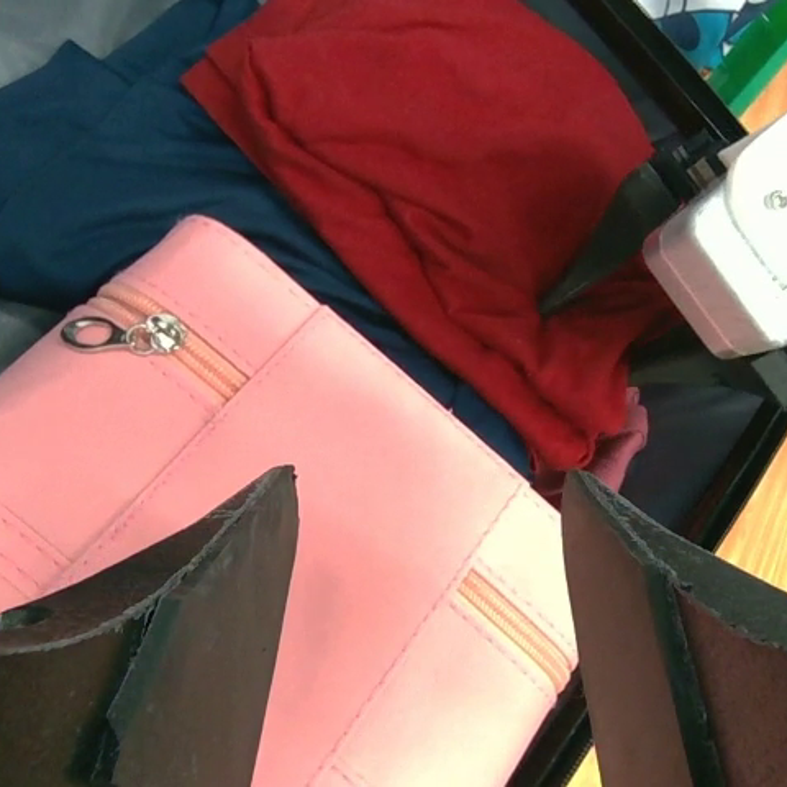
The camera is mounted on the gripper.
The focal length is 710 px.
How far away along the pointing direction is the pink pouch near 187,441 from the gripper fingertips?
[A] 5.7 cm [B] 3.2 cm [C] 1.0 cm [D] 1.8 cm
B
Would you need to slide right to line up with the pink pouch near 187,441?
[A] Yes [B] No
B
